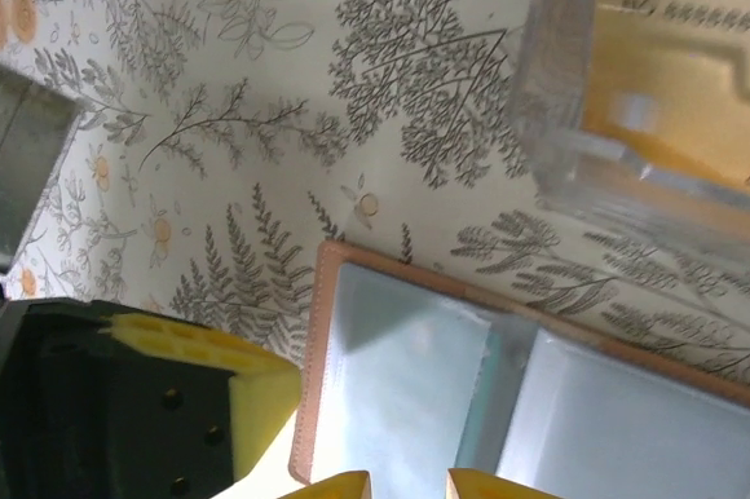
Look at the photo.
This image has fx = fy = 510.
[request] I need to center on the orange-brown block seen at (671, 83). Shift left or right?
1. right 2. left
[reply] 1
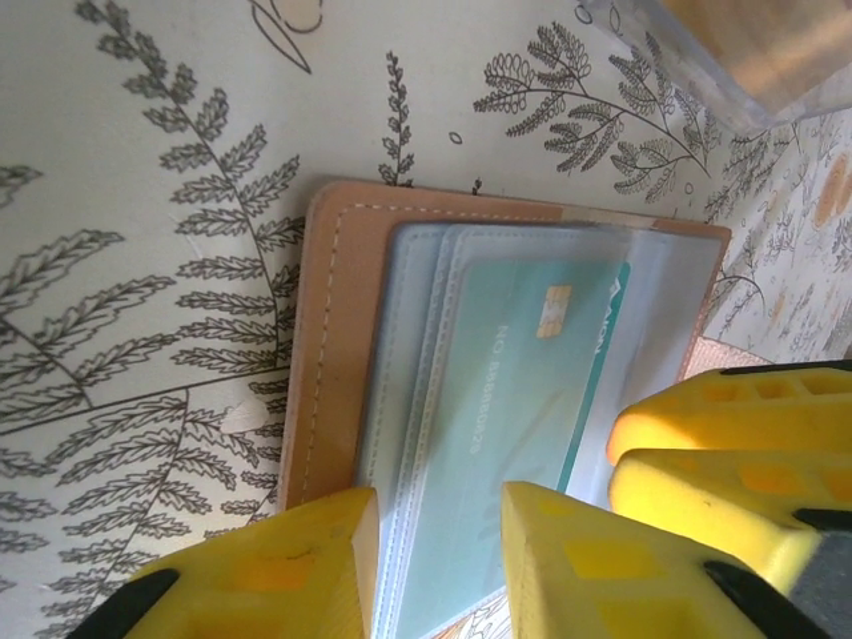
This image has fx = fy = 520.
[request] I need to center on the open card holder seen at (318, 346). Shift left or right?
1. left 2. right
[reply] 1
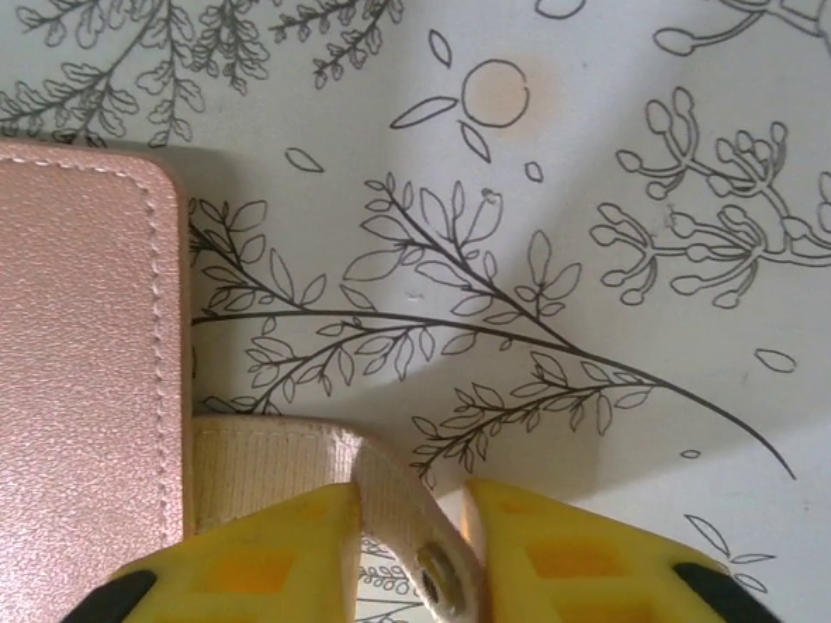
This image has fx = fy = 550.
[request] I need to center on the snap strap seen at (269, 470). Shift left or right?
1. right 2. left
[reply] 2
